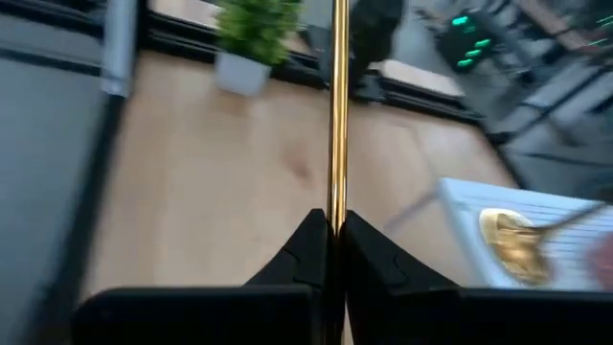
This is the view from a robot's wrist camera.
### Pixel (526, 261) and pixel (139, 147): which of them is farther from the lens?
Pixel (139, 147).

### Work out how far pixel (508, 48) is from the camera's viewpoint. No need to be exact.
318 cm.

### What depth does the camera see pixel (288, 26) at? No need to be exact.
40 cm.

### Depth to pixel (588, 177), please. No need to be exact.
287 cm.

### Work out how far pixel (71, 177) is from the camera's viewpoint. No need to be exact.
30 cm.

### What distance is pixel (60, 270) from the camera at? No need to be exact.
25 cm.

